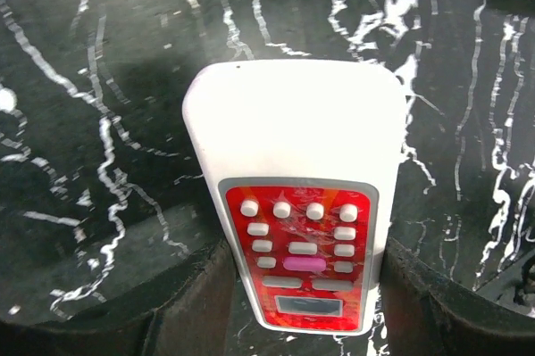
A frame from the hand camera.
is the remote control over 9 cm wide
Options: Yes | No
No
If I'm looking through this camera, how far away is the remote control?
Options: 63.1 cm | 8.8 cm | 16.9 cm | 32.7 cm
8.8 cm
